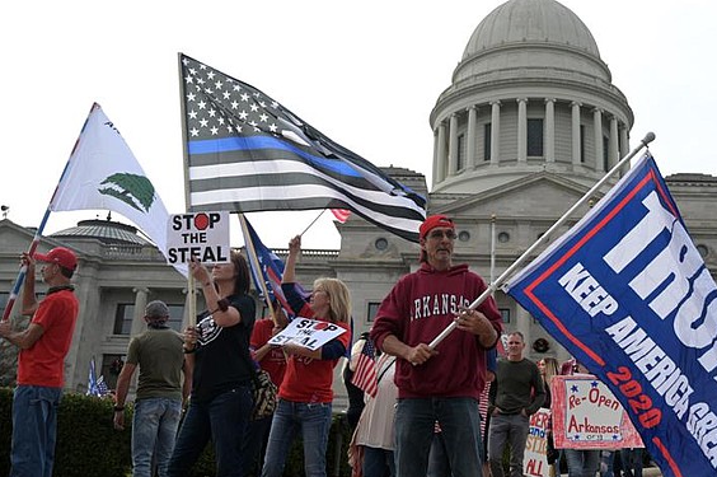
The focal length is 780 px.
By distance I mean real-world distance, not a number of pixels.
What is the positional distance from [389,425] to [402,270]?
142ft

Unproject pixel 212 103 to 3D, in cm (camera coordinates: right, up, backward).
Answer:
(-140, 129, -765)

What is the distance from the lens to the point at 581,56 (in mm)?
69182

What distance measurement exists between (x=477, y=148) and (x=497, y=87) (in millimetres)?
5351

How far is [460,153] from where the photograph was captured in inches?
2697

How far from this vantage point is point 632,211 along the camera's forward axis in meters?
5.20

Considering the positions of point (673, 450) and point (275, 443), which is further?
point (275, 443)

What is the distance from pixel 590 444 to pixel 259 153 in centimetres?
467

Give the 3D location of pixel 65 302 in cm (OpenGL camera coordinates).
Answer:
(-268, -58, -725)

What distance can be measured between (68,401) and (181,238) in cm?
312

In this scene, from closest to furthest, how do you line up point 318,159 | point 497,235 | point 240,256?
point 240,256, point 318,159, point 497,235

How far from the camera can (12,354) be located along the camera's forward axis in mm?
42527

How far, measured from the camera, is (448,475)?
6481mm

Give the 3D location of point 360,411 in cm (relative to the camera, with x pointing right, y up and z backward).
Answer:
(2, -194, -872)

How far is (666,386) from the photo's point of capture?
4735 millimetres

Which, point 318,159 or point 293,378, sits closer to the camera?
point 293,378

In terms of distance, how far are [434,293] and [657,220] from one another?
5.23 feet

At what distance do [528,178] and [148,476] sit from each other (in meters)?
47.4

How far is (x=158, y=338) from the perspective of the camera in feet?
26.4

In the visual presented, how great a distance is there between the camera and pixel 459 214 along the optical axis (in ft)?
172

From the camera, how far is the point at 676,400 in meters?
4.70

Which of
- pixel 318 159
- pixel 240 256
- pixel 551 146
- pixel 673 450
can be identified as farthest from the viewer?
pixel 551 146

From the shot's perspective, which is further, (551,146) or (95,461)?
(551,146)
